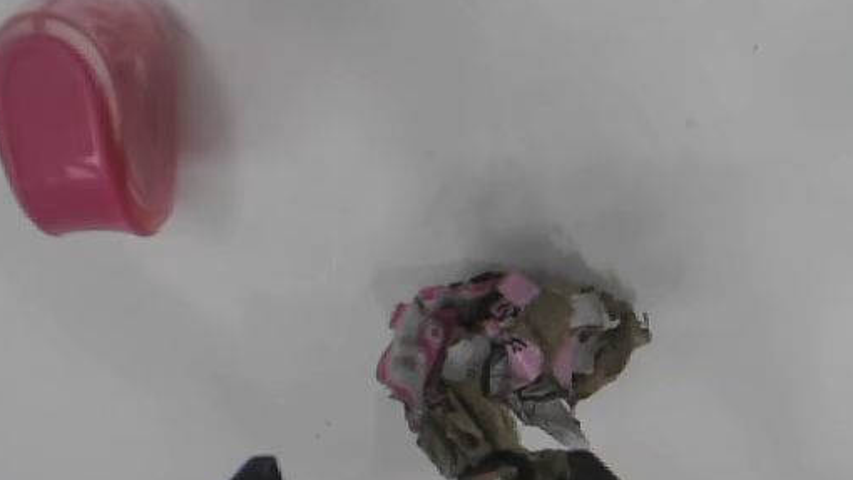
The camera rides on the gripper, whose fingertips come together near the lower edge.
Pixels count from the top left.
In this image, is the pink sharpener located at column 87, row 109 less than 0.097 meters from the tips of the fingers?
yes

whats the distance to the crumpled paper located at column 505, row 373 from the gripper fingers
(Unit: meters)
0.042

